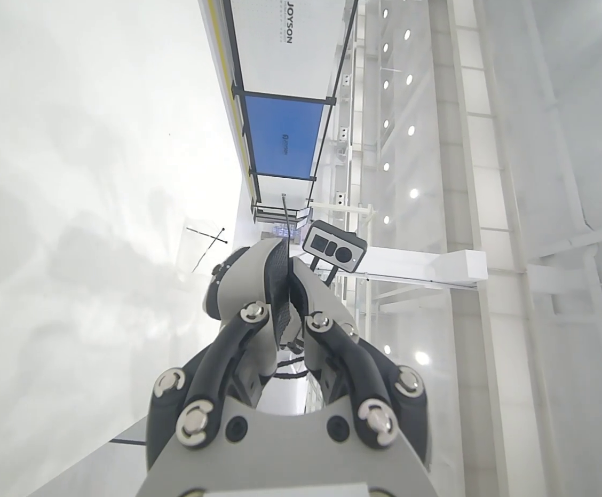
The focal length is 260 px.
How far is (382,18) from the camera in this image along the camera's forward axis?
5299mm

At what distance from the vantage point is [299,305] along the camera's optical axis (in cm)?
11.1

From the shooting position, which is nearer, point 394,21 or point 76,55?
point 76,55

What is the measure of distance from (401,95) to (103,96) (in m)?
6.065

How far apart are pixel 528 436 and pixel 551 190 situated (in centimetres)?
271.5

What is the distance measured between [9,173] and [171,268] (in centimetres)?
23.4

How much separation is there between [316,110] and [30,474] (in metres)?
2.785

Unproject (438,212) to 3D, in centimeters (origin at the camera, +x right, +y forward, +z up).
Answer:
(225.2, 411.0, 59.1)

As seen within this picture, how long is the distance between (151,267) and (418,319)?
4496 millimetres

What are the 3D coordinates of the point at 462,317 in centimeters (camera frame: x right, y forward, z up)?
(228.8, 349.5, -97.9)

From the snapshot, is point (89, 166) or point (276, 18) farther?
point (276, 18)

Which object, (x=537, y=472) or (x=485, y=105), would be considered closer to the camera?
(x=537, y=472)

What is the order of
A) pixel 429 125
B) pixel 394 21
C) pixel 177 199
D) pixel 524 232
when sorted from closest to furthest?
pixel 177 199, pixel 524 232, pixel 429 125, pixel 394 21

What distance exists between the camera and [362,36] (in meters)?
5.307

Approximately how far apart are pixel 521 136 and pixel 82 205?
4512mm

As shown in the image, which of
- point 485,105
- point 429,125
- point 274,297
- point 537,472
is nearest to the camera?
point 274,297

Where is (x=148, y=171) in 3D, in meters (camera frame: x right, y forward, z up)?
(-0.178, 0.273, 0.089)

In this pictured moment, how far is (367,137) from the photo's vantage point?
17.999 ft

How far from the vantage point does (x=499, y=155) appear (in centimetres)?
359.1

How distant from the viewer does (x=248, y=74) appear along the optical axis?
2227mm

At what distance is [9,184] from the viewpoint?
0.132m

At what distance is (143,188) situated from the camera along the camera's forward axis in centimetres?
26.8

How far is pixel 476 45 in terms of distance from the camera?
4009 mm
